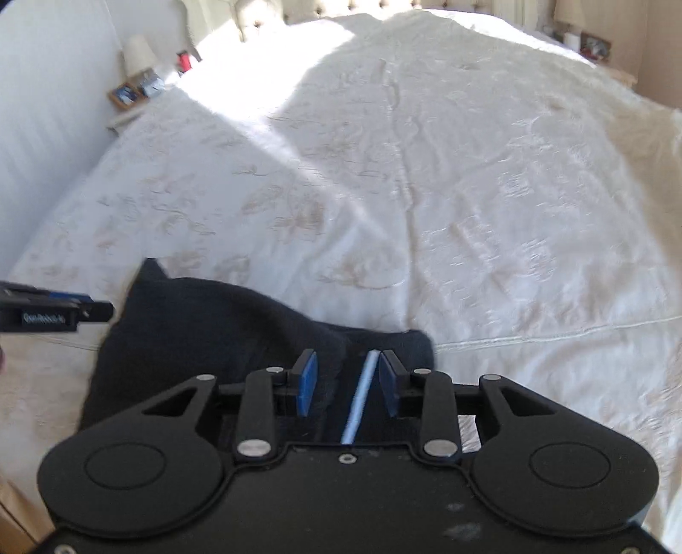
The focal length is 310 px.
nearer the camera, the point at (251, 151) or the point at (569, 358): point at (569, 358)
the point at (293, 481) camera distance (m): 0.05
dist the point at (447, 253) to the point at (293, 481) (m): 0.29
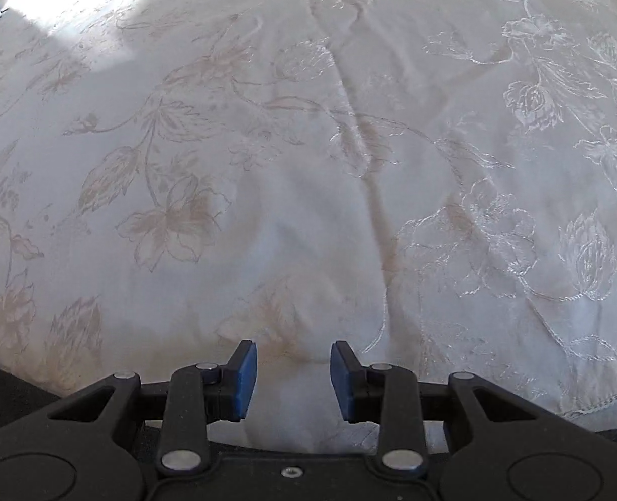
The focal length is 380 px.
nearer the camera, the point at (108, 319) or the point at (186, 124): point at (108, 319)
the point at (315, 93) camera distance (m): 0.26
dist the point at (459, 73) to the point at (315, 93) (m): 0.12
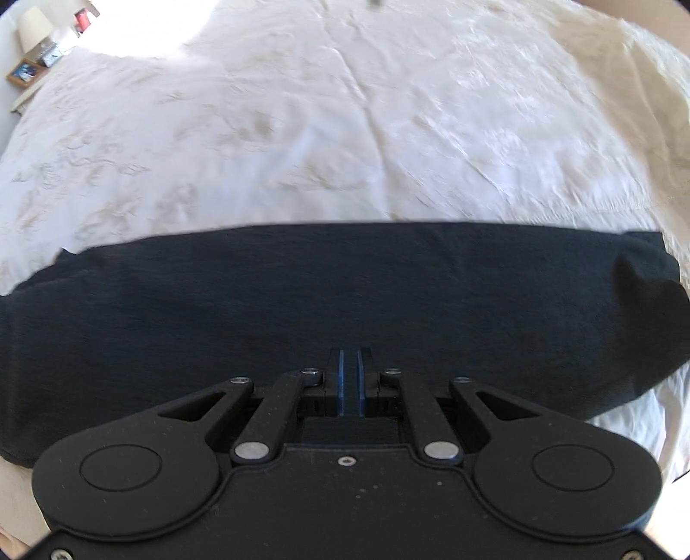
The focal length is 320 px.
nearer the camera, the point at (357, 260) or the point at (517, 75): point at (357, 260)
the point at (562, 272) camera distance (m): 0.22
dist the point at (125, 306) to the point at (360, 435) (m): 0.21
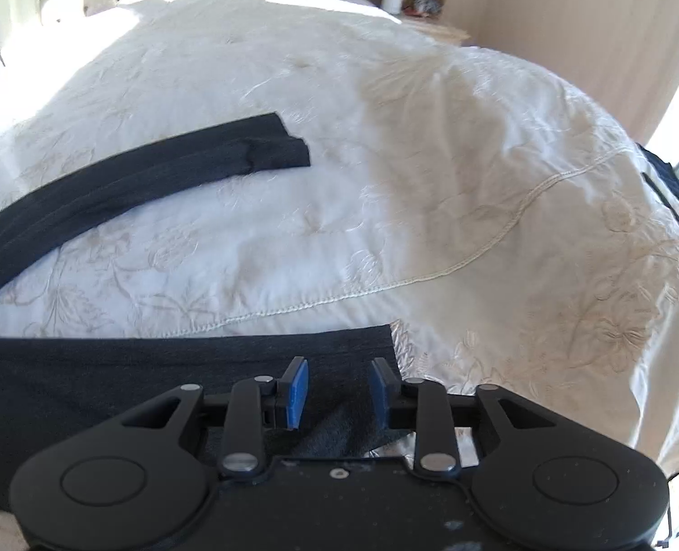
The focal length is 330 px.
nearer the camera, the point at (314, 149) or the point at (482, 204): point at (482, 204)
the point at (210, 110) camera distance (m): 0.43
dist the point at (482, 204) to the point at (314, 149) (m): 0.21
